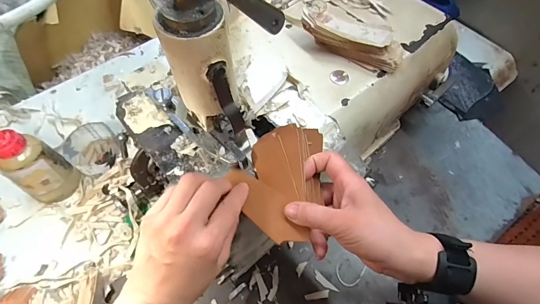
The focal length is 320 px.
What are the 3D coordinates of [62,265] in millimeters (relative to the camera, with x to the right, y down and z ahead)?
(-266, 146, 435)

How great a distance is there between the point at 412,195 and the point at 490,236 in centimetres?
11.6

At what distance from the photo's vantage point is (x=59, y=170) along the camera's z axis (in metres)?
0.45

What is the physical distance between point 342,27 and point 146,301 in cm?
36.9

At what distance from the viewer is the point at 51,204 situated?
47.1cm

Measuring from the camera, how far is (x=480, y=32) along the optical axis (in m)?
0.62

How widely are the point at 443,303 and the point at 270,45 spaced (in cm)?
35.4

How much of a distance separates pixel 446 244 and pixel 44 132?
1.916 feet

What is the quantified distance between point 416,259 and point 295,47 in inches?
11.82

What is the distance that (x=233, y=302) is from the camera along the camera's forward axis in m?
0.41

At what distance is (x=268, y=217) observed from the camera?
302 millimetres

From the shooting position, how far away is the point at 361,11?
1.544 feet

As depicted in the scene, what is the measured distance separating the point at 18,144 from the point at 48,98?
0.20 m

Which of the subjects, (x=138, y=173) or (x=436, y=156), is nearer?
(x=138, y=173)

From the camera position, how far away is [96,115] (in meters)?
0.55

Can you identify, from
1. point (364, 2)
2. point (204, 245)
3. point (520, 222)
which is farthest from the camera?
point (520, 222)

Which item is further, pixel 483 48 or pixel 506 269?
pixel 483 48

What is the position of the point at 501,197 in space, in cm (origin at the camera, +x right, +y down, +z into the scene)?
(34.6, 6.9, 47.1)

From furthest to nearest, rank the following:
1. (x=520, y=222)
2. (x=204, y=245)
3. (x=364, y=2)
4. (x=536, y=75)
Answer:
(x=520, y=222) > (x=536, y=75) > (x=364, y=2) > (x=204, y=245)

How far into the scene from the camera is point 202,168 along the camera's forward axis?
347 millimetres

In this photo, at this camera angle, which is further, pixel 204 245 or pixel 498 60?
pixel 498 60

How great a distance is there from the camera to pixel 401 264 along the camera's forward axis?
0.27 metres

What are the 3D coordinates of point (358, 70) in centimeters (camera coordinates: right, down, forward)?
(11.5, -10.6, 41.4)
